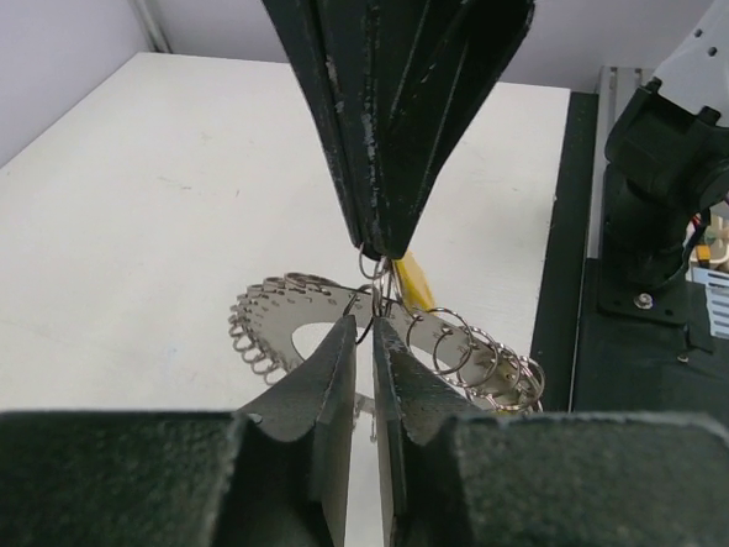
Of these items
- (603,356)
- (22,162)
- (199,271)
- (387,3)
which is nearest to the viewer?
(387,3)

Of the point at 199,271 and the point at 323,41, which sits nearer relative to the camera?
the point at 323,41

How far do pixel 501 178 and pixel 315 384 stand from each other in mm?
490

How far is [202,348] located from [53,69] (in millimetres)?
533

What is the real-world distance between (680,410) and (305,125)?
513 millimetres

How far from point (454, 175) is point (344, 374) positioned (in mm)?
473

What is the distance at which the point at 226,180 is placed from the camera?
579mm

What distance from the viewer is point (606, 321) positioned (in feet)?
1.34

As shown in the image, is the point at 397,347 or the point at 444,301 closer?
the point at 397,347

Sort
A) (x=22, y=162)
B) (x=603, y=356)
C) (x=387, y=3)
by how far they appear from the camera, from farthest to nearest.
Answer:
(x=22, y=162), (x=603, y=356), (x=387, y=3)

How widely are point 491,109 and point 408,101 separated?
0.54 m

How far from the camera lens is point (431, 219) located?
50.7 centimetres

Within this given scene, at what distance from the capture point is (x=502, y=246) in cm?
47.6

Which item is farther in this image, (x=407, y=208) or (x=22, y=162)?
(x=22, y=162)

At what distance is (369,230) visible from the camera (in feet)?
0.44

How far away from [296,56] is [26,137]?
72.7cm

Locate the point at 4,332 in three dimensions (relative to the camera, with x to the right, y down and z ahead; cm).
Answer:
(-35.0, 5.7, 46.7)

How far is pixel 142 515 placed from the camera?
0.098ft

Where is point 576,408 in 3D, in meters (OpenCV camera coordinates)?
(0.162, 0.102, 0.366)

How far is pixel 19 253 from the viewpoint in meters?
0.54

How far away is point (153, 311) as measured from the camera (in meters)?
0.47

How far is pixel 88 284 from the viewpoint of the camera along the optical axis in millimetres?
497

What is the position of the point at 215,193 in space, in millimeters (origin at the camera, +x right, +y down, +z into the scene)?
(-174, -94, 566)
